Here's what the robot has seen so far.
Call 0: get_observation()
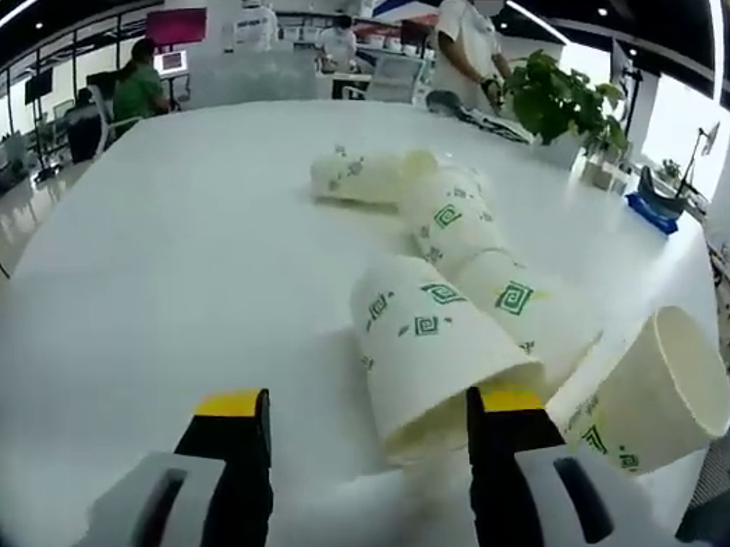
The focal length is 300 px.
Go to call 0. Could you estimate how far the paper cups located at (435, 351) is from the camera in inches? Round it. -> 4 inches.
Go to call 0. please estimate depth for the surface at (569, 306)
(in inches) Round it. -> 5 inches.
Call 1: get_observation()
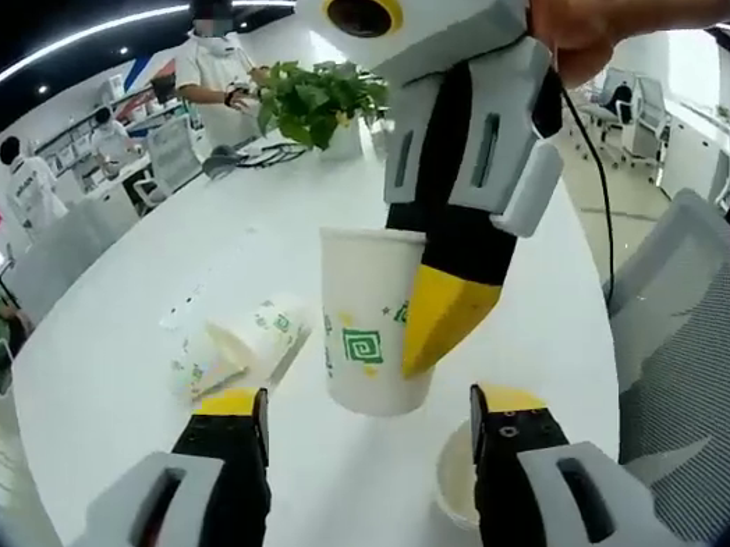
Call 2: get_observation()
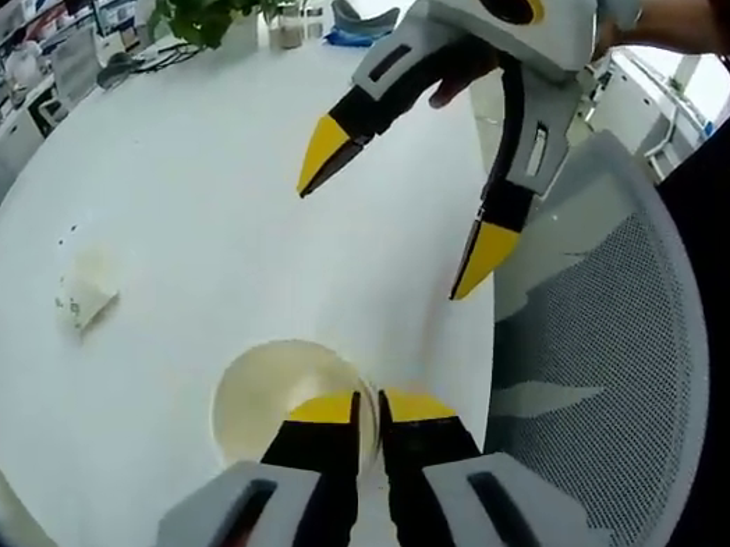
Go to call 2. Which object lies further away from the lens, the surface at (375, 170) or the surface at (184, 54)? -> The surface at (184, 54).
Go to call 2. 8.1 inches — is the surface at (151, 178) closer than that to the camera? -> No.
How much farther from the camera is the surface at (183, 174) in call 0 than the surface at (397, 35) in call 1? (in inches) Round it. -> 10 inches.
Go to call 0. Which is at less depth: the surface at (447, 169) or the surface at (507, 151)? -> The surface at (447, 169).
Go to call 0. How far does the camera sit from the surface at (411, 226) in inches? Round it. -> 9 inches.
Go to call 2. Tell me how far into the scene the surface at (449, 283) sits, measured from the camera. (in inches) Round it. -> 12 inches.
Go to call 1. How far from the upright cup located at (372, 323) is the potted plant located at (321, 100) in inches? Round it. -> 25 inches.
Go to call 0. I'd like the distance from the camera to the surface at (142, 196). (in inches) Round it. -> 11 inches.
